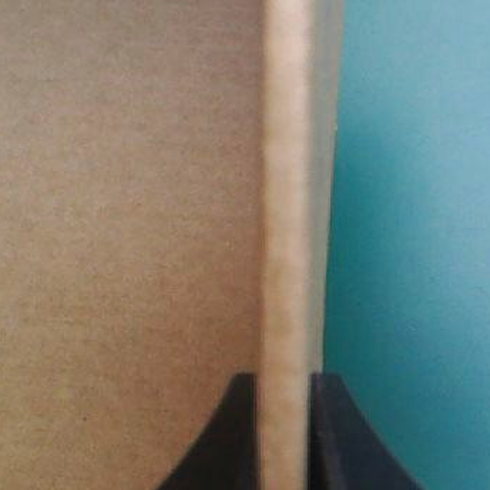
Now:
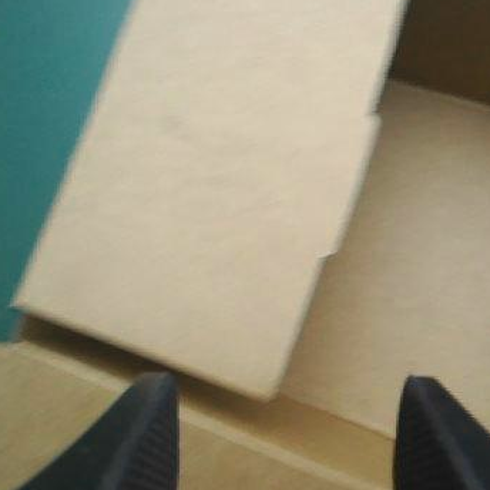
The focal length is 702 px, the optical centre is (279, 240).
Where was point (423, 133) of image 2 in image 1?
out of view
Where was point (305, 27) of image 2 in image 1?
out of view
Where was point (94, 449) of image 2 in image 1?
on the gripper
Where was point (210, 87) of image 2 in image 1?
out of view
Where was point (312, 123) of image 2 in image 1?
out of view
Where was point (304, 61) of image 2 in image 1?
out of view
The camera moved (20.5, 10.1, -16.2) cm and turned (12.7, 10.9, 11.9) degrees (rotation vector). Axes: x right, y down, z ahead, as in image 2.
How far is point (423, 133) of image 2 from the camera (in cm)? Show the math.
Same point in image 1: out of view, so can't triangulate
Estimated depth ≈ 37.8 cm
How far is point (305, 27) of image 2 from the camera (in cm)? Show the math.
Same point in image 1: out of view, so can't triangulate
Estimated depth ≈ 27.5 cm
